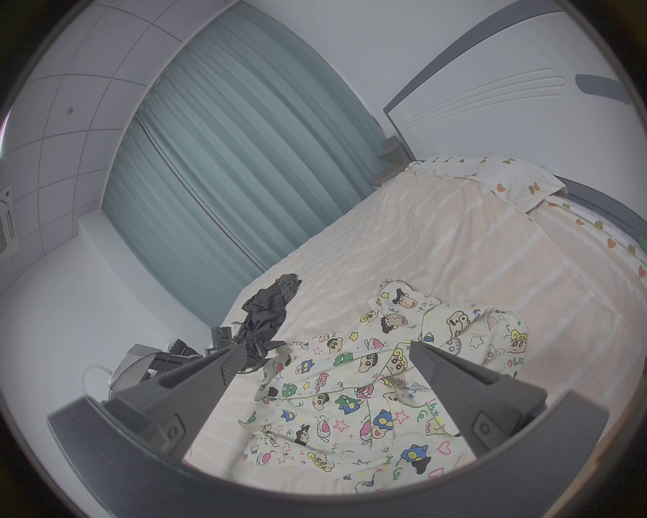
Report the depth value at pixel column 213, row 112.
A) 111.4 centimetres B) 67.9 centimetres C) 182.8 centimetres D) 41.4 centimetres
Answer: A
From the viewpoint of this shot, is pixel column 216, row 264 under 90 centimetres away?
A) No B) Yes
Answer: A
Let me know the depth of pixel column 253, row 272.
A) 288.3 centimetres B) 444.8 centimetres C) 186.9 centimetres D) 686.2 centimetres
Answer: C
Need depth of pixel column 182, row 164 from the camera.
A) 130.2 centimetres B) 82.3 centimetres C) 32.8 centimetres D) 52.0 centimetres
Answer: A
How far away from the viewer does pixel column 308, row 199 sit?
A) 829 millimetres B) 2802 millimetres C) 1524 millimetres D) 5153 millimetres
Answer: C
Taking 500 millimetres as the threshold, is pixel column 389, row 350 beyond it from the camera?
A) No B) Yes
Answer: A
